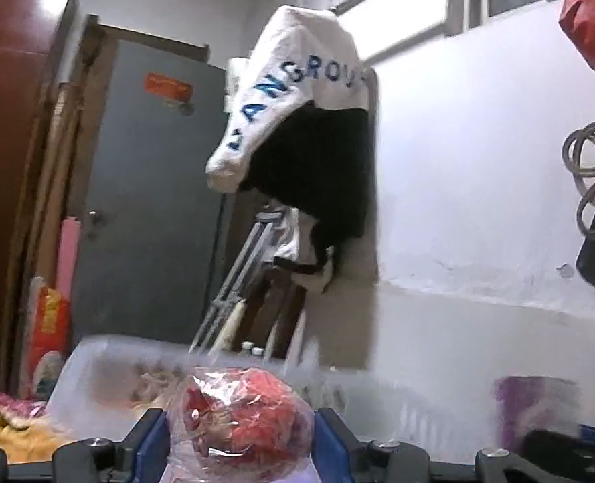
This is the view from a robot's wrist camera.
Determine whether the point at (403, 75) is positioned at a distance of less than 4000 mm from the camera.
Yep
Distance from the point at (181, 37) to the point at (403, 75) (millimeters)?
That's roughly 1920 mm.
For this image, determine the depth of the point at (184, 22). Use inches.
About 112.5 in.
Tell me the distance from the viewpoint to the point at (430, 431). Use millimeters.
Somewhere near 374 mm.
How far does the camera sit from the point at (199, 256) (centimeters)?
Depth: 276.3 cm.
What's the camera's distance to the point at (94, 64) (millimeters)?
Roughly 2617 mm.
